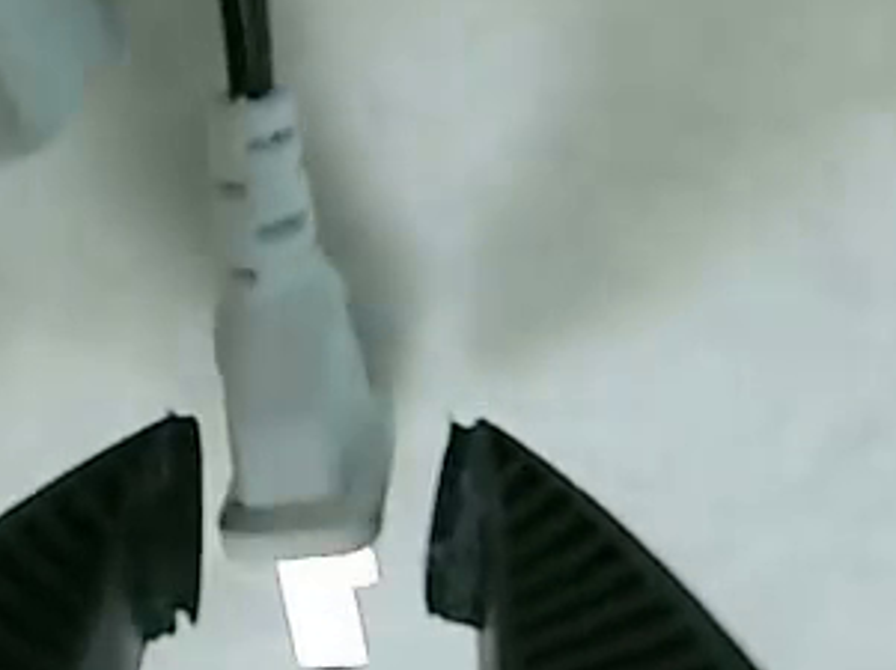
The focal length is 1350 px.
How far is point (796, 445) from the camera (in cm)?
13.3
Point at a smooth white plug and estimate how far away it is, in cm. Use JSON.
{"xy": [311, 430], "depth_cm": 12.2}
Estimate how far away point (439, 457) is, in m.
0.14
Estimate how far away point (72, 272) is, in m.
0.13
